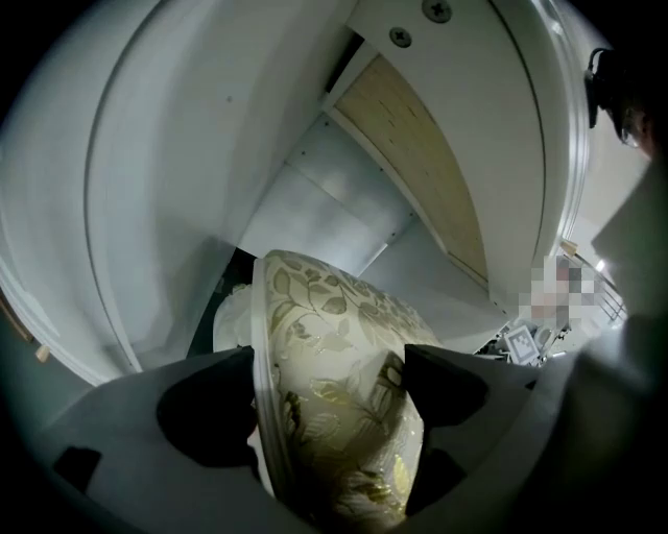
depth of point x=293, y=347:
3 in.
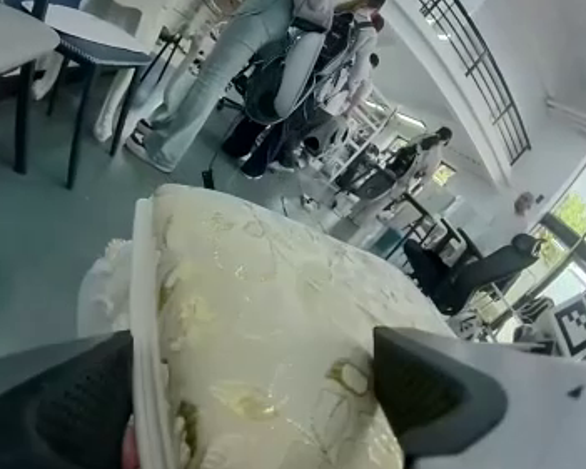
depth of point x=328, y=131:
86 in.
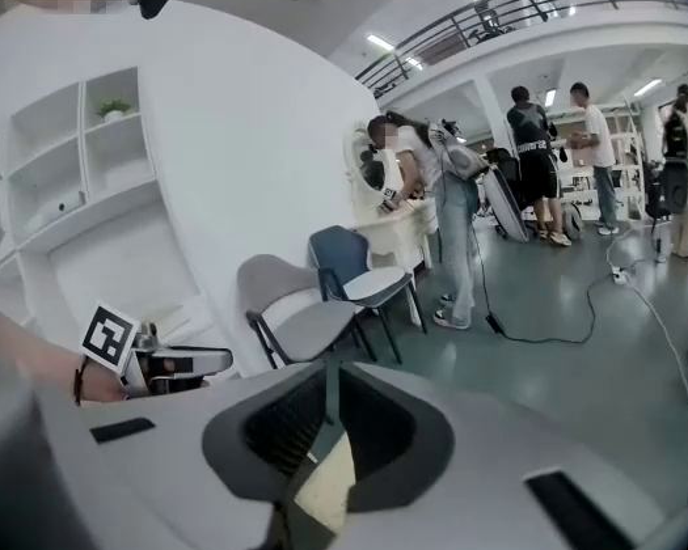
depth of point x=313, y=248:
49 in.
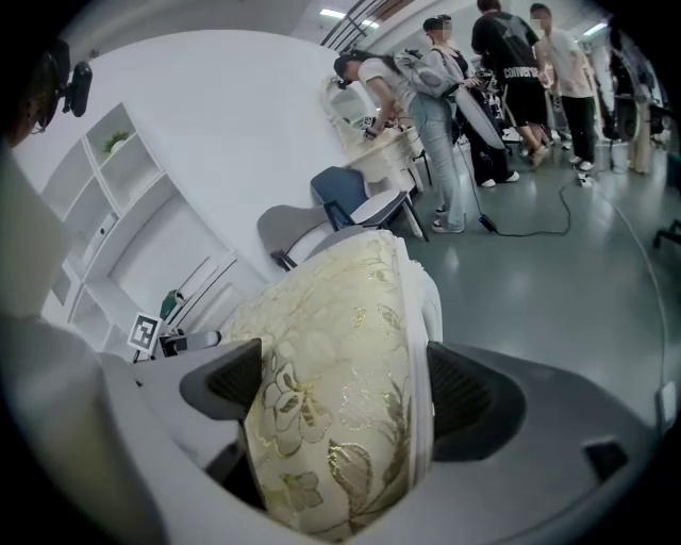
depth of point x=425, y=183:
80 in.
